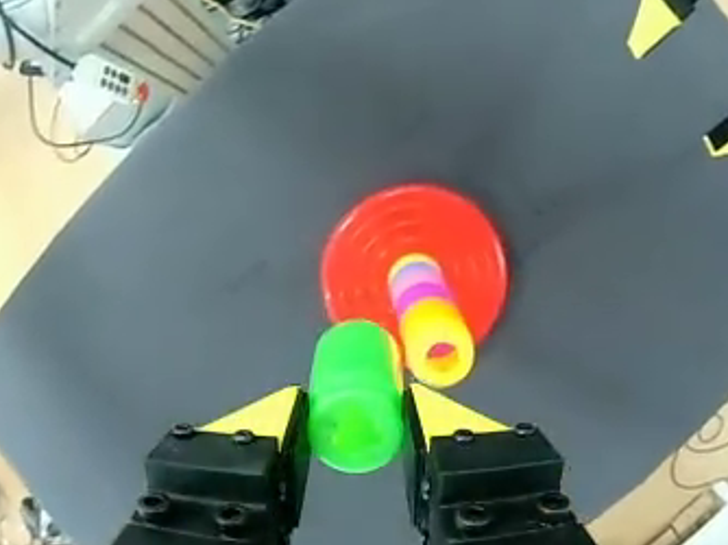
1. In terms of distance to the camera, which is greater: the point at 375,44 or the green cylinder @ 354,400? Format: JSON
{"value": "point at 375,44"}
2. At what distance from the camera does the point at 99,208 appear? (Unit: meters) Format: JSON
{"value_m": 0.47}
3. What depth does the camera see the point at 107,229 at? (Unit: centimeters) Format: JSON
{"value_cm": 47}
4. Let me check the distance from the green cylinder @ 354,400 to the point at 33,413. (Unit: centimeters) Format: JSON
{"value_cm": 66}
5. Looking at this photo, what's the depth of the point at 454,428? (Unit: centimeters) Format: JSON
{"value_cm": 9}
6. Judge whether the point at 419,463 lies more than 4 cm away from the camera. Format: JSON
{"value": true}
